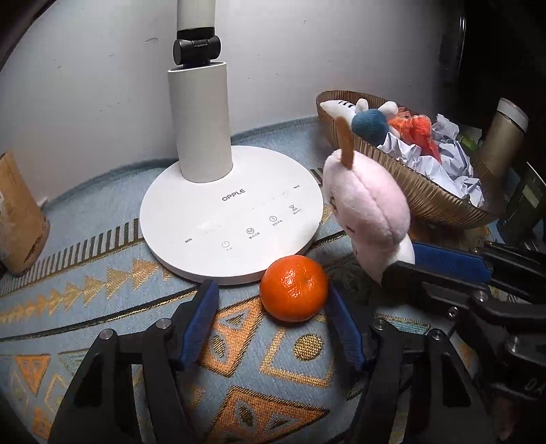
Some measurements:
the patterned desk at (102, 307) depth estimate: 11 cm.
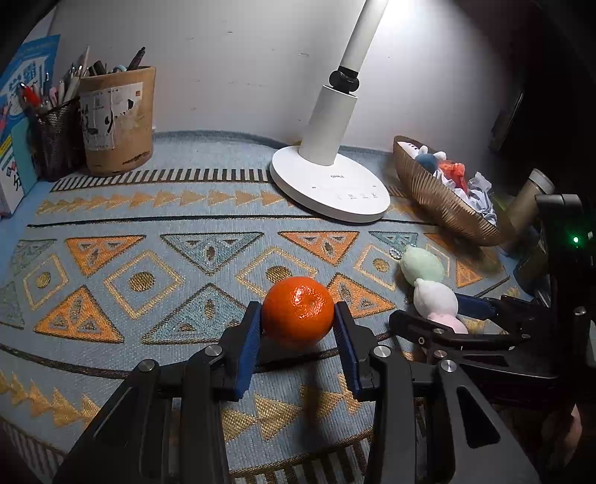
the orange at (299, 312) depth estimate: 10 cm.
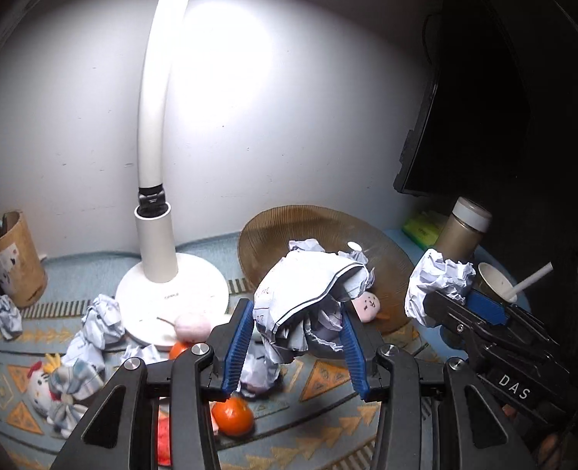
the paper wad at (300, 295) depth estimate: 10 cm.
